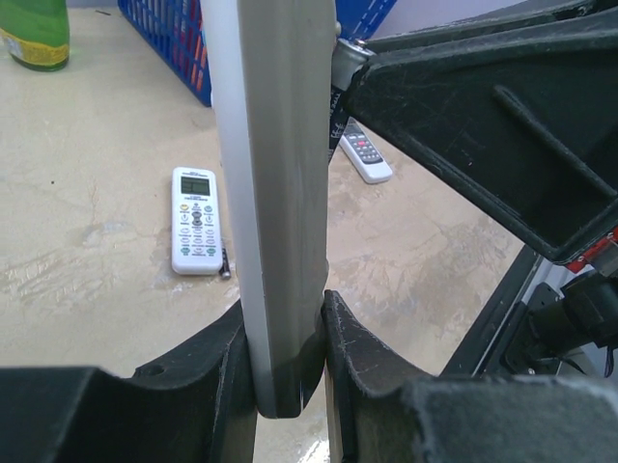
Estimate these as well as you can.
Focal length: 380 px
(1) In this picture, how far from the camera is the white remote @ <196, 227> in centimeters? Number only.
Solution: 38.9
(2) For a two-finger grasp, how wide is the white remote @ <196, 227> in centimeters? Number only.
Solution: 4.7
(3) Tell me the distance from the viewpoint to the remote control @ <357, 145>. I need it in centimeters. Number only.
Solution: 59.3
